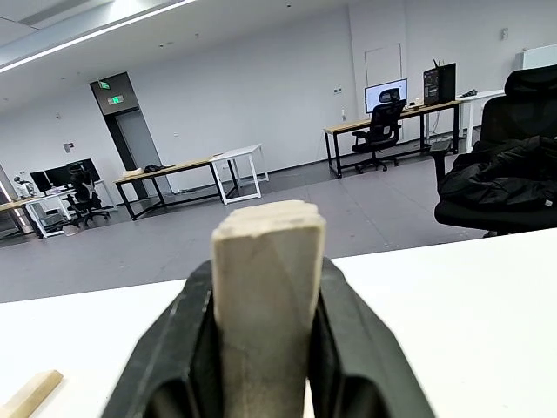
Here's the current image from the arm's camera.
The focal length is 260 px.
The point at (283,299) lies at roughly 0.060 m from the camera.
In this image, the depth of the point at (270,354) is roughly 0.064 m.
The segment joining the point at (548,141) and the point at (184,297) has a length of 1.365 m.
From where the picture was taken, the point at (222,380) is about 0.065 m away.
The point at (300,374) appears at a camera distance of 0.066 m.
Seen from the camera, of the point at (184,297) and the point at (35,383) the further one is the point at (35,383).
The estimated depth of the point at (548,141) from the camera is 0.930 m.
